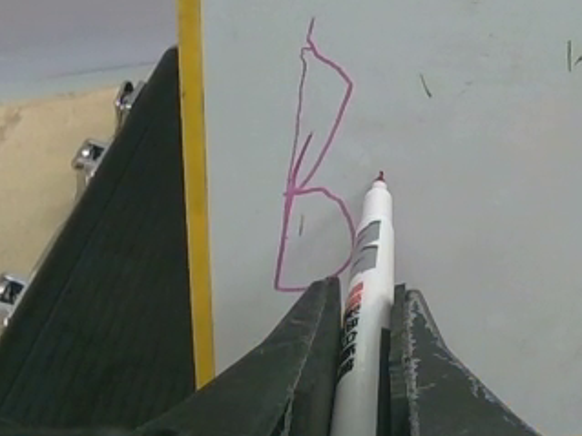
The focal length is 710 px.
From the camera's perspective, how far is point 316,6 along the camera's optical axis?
0.624 feet

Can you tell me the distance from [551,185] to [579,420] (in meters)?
0.10

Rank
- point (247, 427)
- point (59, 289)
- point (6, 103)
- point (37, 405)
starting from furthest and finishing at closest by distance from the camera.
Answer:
1. point (6, 103)
2. point (59, 289)
3. point (37, 405)
4. point (247, 427)

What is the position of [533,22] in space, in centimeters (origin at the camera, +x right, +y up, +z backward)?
(7.0, 5.7, -19.6)

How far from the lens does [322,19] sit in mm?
192

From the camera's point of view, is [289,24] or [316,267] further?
[316,267]

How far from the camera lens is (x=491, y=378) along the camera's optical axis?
0.25 m

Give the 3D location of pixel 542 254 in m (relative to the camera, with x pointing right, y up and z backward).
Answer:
(0.084, -0.012, -0.230)

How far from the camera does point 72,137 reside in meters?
0.45

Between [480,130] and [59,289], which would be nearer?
[480,130]

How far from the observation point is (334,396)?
114 millimetres

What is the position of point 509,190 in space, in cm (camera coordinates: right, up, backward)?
(7.0, 0.9, -21.9)

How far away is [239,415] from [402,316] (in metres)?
0.05

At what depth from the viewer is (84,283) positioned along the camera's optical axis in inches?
12.02

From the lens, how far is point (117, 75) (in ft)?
1.68

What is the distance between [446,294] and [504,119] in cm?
6.2

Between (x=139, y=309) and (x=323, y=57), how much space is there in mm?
151

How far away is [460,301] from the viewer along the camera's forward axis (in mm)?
234

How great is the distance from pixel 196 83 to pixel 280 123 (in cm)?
2.5

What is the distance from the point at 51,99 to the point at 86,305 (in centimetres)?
21.3

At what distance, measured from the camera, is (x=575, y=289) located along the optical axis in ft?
0.78

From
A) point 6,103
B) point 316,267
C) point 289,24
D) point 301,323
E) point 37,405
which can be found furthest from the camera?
point 6,103

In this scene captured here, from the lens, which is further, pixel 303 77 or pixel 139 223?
pixel 139 223
